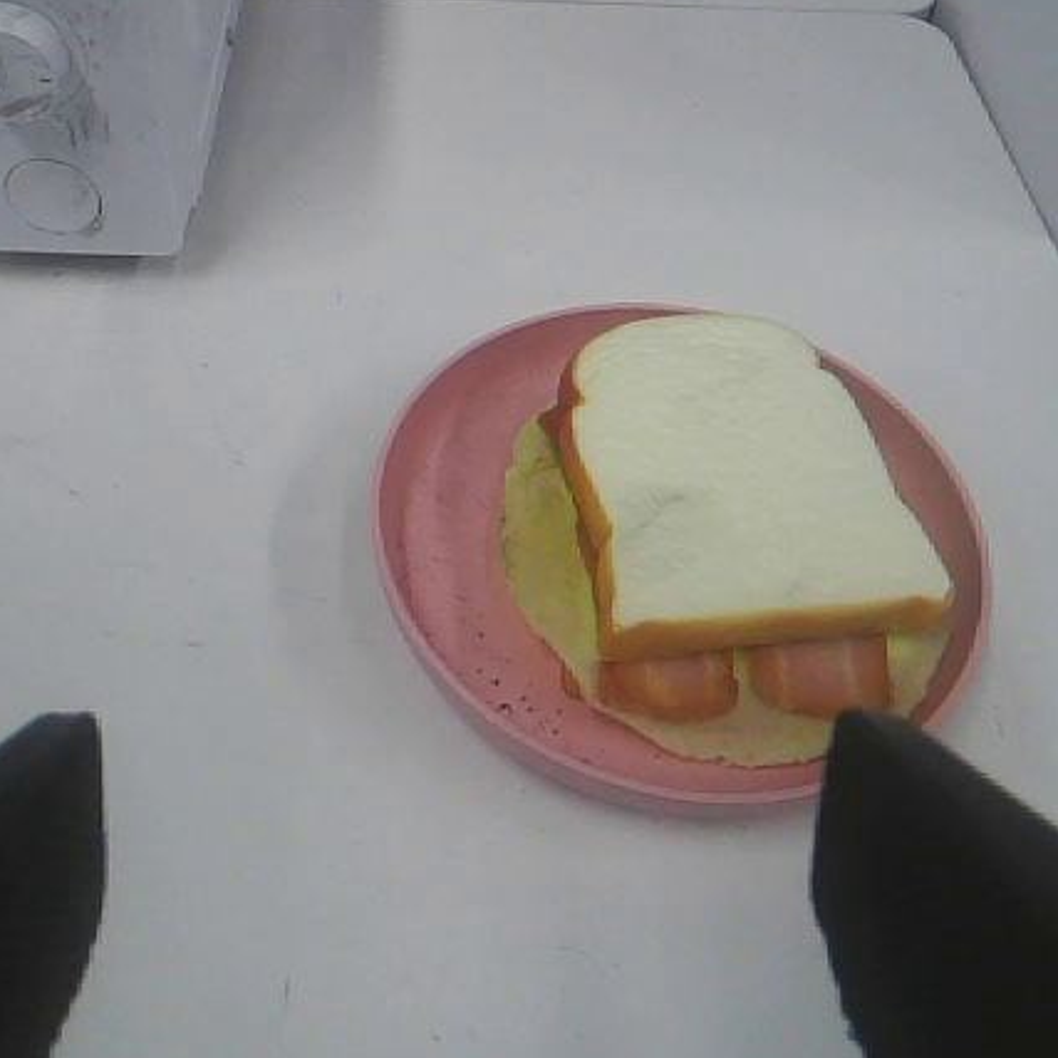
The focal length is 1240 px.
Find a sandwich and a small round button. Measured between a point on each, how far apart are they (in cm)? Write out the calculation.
Sandwich: pixel (732, 583), depth ≈ 37.5 cm
Small round button: pixel (50, 194), depth ≈ 48.8 cm
Gap in the image plane ≈ 28.3 cm
Depth gap = 48.8 - 37.5 = 11.3 cm
Distance = √(gap in the image plane² + depth gap²) = √(28.3² + 11.3²) = 30.5 cm
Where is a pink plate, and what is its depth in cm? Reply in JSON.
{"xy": [447, 454], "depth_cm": 45.5}
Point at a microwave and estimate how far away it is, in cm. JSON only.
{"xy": [28, 80], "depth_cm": 43.2}
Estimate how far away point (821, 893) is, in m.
0.121
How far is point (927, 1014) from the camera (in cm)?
9.9
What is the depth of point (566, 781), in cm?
37.5
